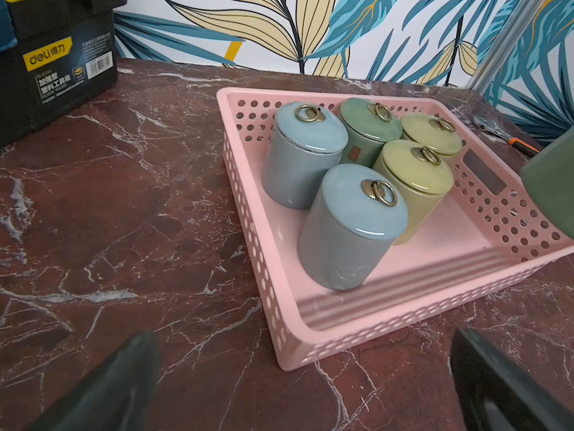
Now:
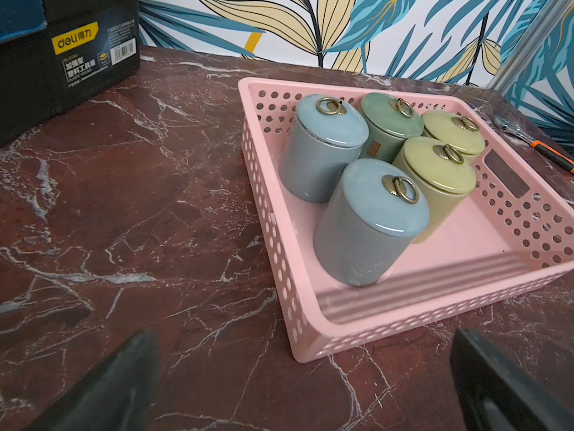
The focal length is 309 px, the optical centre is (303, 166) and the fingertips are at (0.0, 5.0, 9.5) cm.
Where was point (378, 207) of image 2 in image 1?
[357, 211]
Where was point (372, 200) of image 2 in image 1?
[351, 204]
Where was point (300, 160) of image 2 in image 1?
[281, 167]
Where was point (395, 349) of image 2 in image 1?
[380, 351]
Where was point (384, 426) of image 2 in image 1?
[371, 429]
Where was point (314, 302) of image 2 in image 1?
[294, 310]
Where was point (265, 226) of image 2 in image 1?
[248, 235]
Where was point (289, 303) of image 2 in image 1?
[272, 311]
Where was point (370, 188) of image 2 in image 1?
[349, 193]
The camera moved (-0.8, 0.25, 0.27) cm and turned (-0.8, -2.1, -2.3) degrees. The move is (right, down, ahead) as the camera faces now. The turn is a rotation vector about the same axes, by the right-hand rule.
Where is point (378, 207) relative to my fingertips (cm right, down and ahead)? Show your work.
Match in image 1: (357, 211)
Lens distortion: small
Corrected for the turn = (357, 211) rotated by (0.8, 2.1, 2.3) degrees = (367, 209)
Parallax in x = 367 - 378 = -11 px
Pixels from centre = 367 - 303 = 64 px
Depth = (focal length * move right - pixels from centre * move ahead) / parallax = (309 * (-0.8) - 64 * 0.27) / (-11) = (-247.2 - 17.28) / (-11) = -264.48 / (-11) = 24.0 cm
Right of the camera: about 5.8 cm
Down from the camera: about 2.9 cm
From the fingertips = (right, down, depth) - fingertips = (5.8, 2.9, 24.0) - (0.0, 5.0, 9.5) = (5.8, -2.1, 14.5) cm
Between the fingers? no
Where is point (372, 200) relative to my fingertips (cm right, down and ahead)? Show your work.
Match in image 1: (351, 204)
Lens distortion: small
Corrected for the turn = (351, 204) rotated by (0.8, 2.1, 2.3) degrees = (361, 202)
Parallax in x = 361 - 372 = -11 px
Pixels from centre = 361 - 303 = 58 px
Depth = (focal length * move right - pixels from centre * move ahead) / parallax = (309 * (-0.8) - 58 * 0.27) / (-11) = (-247.2 - 15.66) / (-11) = -262.86 / (-11) = 23.9 cm
Right of the camera: about 5.3 cm
Down from the camera: about 2.4 cm
From the fingertips = (right, down, depth) - fingertips = (5.3, 2.4, 23.9) - (0.0, 5.0, 9.5) = (5.3, -2.6, 14.4) cm
Between the fingers? no
